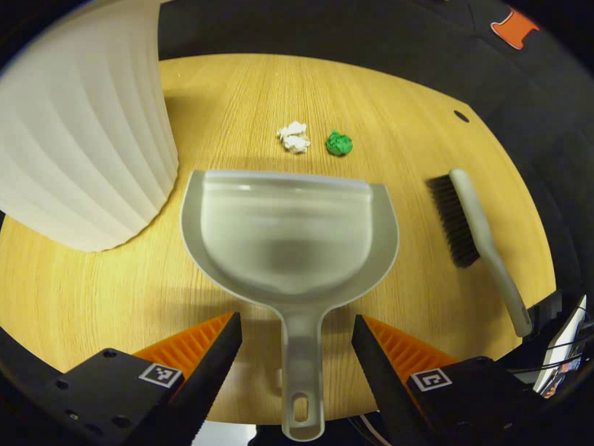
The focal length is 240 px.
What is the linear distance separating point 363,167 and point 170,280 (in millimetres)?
283

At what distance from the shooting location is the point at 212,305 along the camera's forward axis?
0.646ft

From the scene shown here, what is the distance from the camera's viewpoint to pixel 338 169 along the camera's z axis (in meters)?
0.293

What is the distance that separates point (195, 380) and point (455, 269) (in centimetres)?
31.8

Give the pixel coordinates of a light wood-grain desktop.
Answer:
(77, 302)

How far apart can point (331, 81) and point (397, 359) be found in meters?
0.520

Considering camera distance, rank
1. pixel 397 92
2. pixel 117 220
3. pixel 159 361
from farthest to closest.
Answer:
pixel 397 92
pixel 117 220
pixel 159 361

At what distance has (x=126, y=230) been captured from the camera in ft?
0.595

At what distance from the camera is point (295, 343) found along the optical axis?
0.135 m

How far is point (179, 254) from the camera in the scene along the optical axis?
0.697 feet

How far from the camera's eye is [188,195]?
0.206 m

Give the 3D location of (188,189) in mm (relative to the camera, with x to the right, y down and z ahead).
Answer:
(-104, -37, 204)

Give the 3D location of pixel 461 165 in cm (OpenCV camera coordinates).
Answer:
(31.7, -12.7, 35.6)

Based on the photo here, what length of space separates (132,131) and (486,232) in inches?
14.45

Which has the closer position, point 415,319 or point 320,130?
point 415,319

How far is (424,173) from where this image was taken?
32.1 cm

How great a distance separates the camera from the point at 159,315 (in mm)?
182

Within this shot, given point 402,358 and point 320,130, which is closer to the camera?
point 402,358
